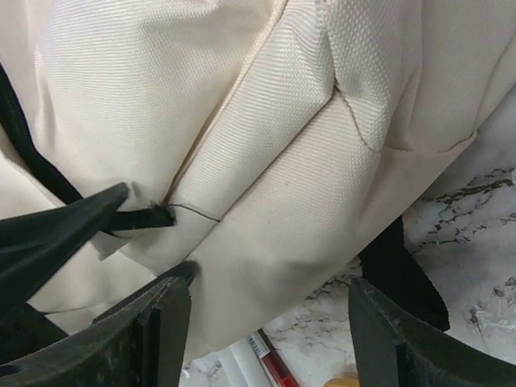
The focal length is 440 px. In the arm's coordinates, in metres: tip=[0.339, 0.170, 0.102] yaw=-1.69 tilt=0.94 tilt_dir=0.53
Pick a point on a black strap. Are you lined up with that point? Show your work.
Black strap: pixel (397, 270)
Spot straight below the gripper: (312, 272)
Error right in the picture ~ 0.011 m
Error up in the picture ~ -0.008 m
Picture right, in the arm's axes = (cos(yaw), sin(yaw)) = (cos(-1.69), sin(-1.69)) = (-0.119, -0.993)
Picture up, in the arm's axes = (-sin(yaw), cos(yaw)) = (0.993, -0.119)
Move = error right * picture right + error up * picture up = 0.011 * (-0.119, -0.993) + (-0.008) * (0.993, -0.119) = (-0.009, -0.010) m
New position = tip + move = (0.339, 0.170) + (-0.009, -0.010) = (0.330, 0.160) m
Distance to move = sqrt((-0.009)**2 + (-0.010)**2) = 0.013 m
Lined up (within 0.02 m)? 0.013 < 0.02, so yes
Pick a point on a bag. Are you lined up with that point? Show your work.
Bag: pixel (206, 89)
Spot straight below the gripper: (312, 272)
Error right in the picture ~ -0.024 m
Error up in the picture ~ 0.068 m
Picture right, in the arm's axes = (cos(yaw), sin(yaw)) = (cos(-1.69), sin(-1.69)) = (-0.119, -0.993)
Picture up, in the arm's axes = (-sin(yaw), cos(yaw)) = (0.993, -0.119)
Move = error right * picture right + error up * picture up = -0.024 * (-0.119, -0.993) + 0.068 * (0.993, -0.119) = (0.070, 0.016) m
New position = tip + move = (0.339, 0.170) + (0.070, 0.016) = (0.409, 0.186) m
Distance to move = sqrt(0.070**2 + 0.016**2) = 0.072 m
Lined up (within 0.02 m)? 0.072 >= 0.02, so no
